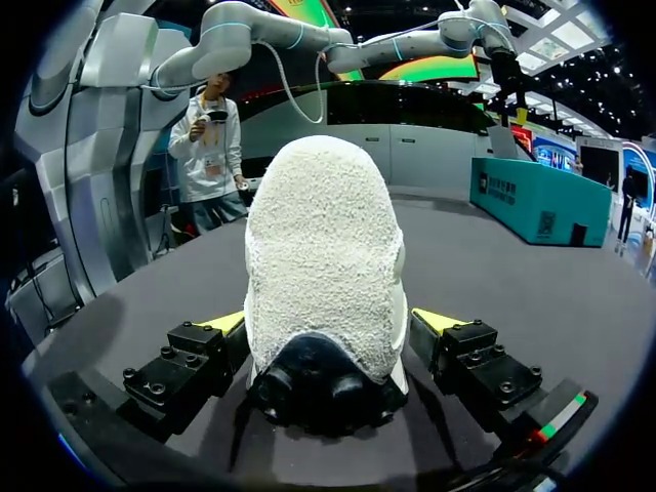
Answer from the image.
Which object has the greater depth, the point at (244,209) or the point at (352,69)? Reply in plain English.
The point at (244,209) is the more distant one.
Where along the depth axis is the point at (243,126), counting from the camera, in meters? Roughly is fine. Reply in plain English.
About 2.7 m from the camera.
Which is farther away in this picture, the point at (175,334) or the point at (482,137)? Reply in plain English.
I think the point at (482,137).
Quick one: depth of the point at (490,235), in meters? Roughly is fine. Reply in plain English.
Looks like 0.3 m.
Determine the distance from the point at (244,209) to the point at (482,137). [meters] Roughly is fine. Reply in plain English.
Roughly 2.6 m.
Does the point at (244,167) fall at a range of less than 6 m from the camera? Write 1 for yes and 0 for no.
1
